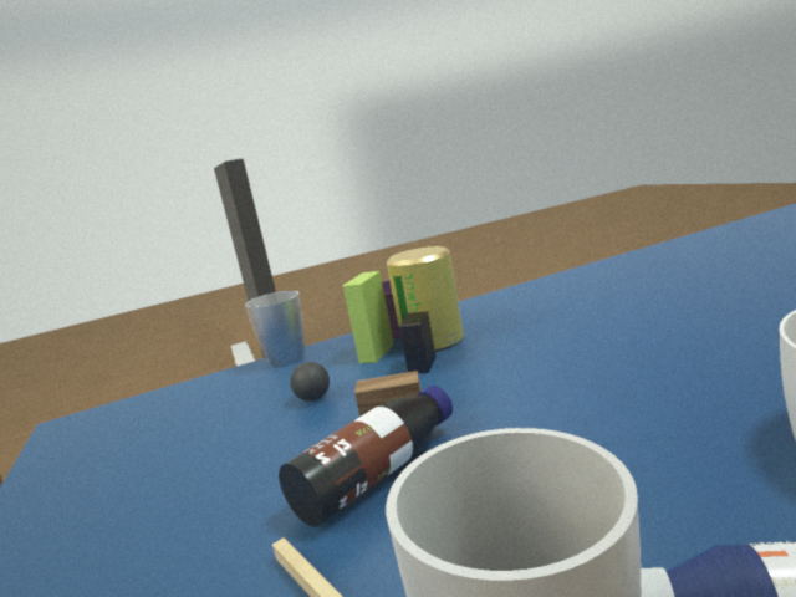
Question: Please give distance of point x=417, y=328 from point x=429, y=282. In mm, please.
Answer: 67 millimeters.

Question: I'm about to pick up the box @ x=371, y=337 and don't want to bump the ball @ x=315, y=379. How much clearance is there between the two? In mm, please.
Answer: 71 millimeters.

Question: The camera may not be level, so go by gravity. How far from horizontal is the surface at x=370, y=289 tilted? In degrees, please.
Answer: 90 deg.

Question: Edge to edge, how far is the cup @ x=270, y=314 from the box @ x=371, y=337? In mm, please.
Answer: 77 millimeters.

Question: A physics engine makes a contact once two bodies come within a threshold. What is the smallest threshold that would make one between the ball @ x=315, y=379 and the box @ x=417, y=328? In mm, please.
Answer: 81 millimeters.

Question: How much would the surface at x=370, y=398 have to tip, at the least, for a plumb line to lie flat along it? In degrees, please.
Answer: 0 deg.

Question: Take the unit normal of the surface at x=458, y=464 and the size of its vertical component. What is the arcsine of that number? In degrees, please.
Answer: 1 deg.

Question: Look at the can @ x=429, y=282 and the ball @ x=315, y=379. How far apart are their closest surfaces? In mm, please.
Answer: 113 millimeters.

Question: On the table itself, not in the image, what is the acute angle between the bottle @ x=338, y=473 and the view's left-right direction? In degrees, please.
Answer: 46 deg.

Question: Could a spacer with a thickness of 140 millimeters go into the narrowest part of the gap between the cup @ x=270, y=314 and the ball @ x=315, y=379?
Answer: No.

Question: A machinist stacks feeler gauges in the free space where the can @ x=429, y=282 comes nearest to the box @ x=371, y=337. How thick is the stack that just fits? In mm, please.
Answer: 13 millimeters.

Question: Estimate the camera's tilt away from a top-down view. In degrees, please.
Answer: 76 deg.

